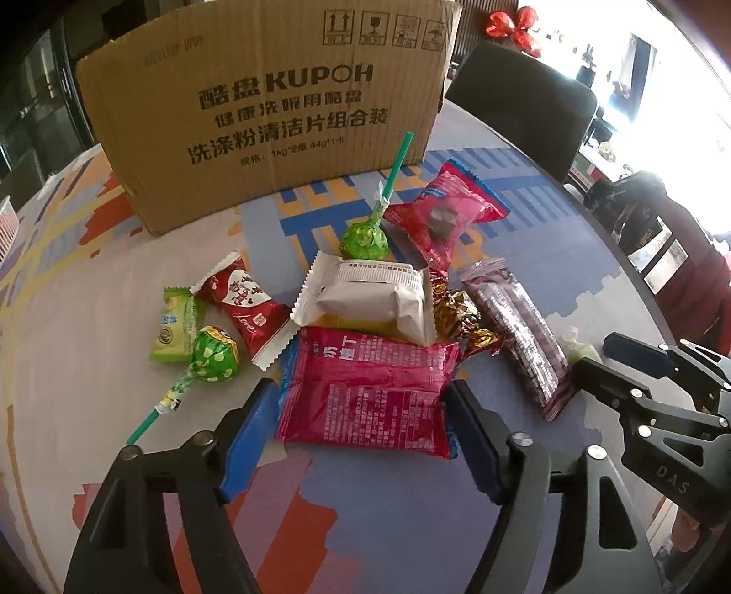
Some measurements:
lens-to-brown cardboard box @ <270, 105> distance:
0.124 metres
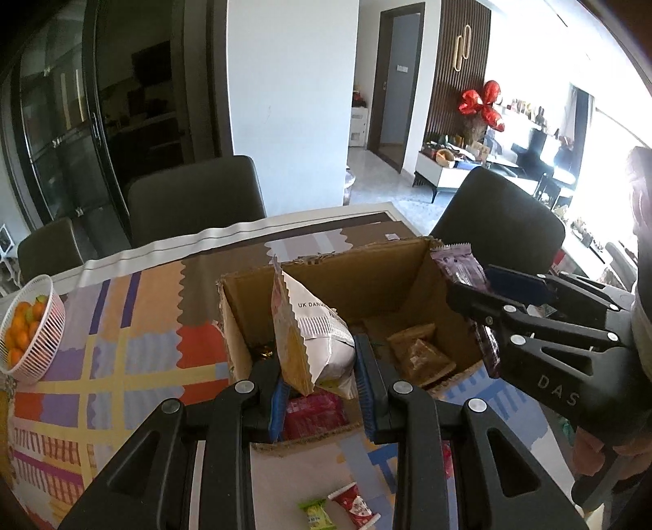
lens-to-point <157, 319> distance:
0.343 metres
